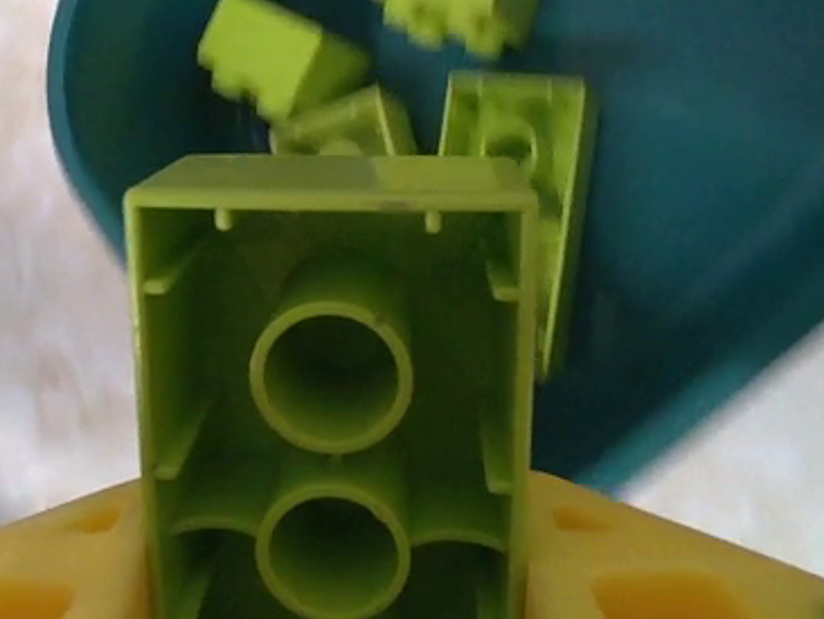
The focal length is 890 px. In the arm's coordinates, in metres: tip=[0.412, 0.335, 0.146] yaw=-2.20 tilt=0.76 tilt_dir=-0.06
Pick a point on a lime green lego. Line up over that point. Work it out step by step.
Lime green lego: pixel (334, 307)
Where the gripper would land: (328, 522)
Offset right in the picture ≈ 0.013 m
Offset up in the picture ≈ 0.022 m
Picture right, in the arm's axes = (cos(yaw), sin(yaw)) = (cos(-2.20), sin(-2.20)) = (-0.589, -0.808)
Picture up, in the arm's axes = (-sin(yaw), cos(yaw)) = (0.808, -0.589)
Move = offset right × picture right + offset up × picture up = 0.013 × (-0.589, -0.808) + 0.022 × (0.808, -0.589) = (0.010, -0.023) m
Target = tip + move = (0.412, 0.335) + (0.010, -0.023) = (0.422, 0.312) m
Distance to move = √(0.010² + (-0.023)²) = 0.025 m
Lined up to begin with (within 0.02 m)? 0.025 ≥ 0.02, so no
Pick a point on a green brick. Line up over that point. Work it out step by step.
Green brick: pixel (269, 59)
Where the gripper would land: (328, 522)
Offset right in the picture ≈ -0.064 m
Offset up in the picture ≈ 0.088 m
Picture right, in the arm's axes = (cos(yaw), sin(yaw)) = (cos(-2.20), sin(-2.20)) = (-0.589, -0.808)
Picture up, in the arm's axes = (-sin(yaw), cos(yaw)) = (0.808, -0.589)
Move = offset right × picture right + offset up × picture up = -0.064 × (-0.589, -0.808) + 0.088 × (0.808, -0.589) = (0.109, 0.000) m
Target = tip + move = (0.412, 0.335) + (0.109, 0.000) = (0.521, 0.335) m
Distance to move = √(0.109² + 0.000²) = 0.109 m
Lined up to begin with (within 0.02 m)? 0.109 ≥ 0.02, so no
